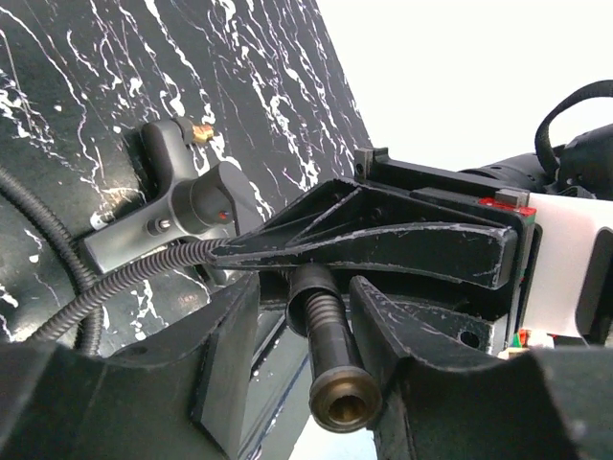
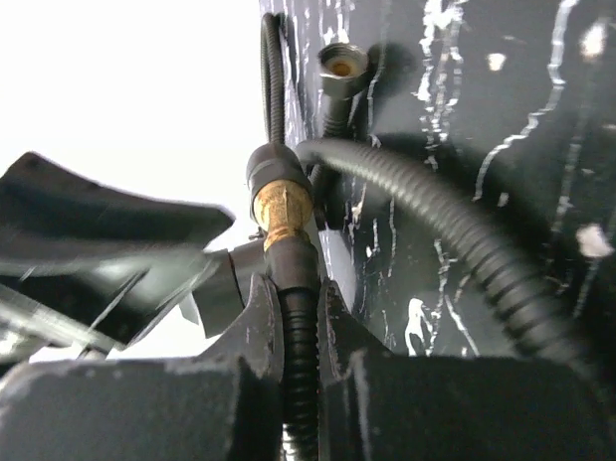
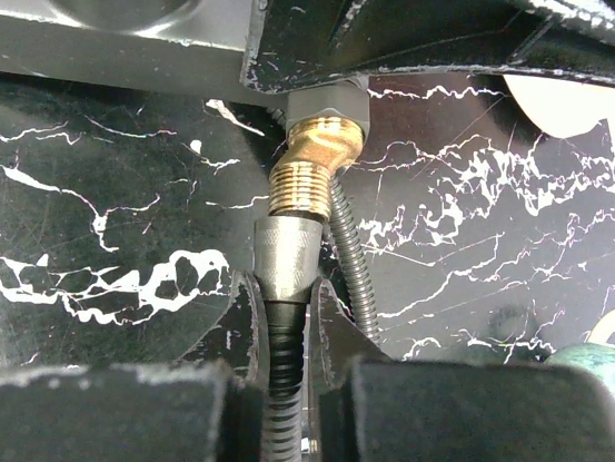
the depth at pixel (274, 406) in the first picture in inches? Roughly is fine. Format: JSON {"answer_in": 18}
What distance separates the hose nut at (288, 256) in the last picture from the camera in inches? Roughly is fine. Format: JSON {"answer_in": 5}
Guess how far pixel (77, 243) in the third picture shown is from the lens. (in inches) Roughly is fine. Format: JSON {"answer_in": 7}
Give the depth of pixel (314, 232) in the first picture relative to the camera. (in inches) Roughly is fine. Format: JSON {"answer_in": 7}
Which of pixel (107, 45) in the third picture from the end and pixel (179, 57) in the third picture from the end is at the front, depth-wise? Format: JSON {"answer": "pixel (107, 45) in the third picture from the end"}
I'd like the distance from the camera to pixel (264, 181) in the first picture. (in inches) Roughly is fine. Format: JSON {"answer_in": 20}
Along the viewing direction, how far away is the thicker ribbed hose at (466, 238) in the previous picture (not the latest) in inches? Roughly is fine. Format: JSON {"answer_in": 4}
